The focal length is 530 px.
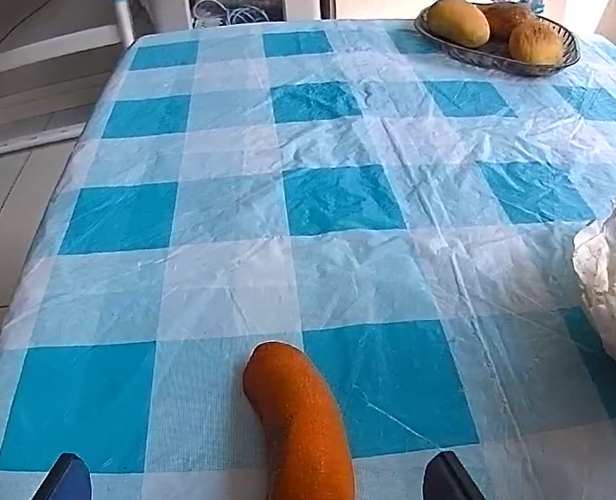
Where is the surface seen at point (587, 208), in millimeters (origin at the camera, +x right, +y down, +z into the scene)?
(152, -26, 260)

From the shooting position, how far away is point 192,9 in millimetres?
1058

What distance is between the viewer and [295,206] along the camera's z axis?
25.9 centimetres

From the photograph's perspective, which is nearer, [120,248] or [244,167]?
[120,248]

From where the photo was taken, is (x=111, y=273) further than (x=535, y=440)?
Yes

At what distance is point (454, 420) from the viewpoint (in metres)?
0.17

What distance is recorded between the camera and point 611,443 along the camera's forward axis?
6.16 inches

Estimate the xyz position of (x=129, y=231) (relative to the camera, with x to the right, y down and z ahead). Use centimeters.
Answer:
(-8.6, -1.0, 24.7)

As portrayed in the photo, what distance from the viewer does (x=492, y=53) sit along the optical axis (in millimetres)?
414

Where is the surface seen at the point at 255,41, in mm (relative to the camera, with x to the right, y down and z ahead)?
(-42, -181, 435)

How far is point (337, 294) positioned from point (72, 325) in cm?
10.9

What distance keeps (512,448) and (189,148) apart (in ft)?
0.78

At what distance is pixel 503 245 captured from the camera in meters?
0.24

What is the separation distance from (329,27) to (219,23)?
721 mm

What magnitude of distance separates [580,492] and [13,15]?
1.47 meters

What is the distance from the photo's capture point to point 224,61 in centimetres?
40.3

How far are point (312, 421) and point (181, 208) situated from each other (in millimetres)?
147

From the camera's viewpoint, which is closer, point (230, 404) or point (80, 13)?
point (230, 404)

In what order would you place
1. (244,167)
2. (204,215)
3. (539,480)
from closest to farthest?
(539,480) < (204,215) < (244,167)

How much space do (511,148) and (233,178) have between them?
0.543 ft

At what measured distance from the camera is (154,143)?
312mm

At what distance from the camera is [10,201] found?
1048 mm

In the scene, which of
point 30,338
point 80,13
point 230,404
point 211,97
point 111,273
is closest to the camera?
point 230,404
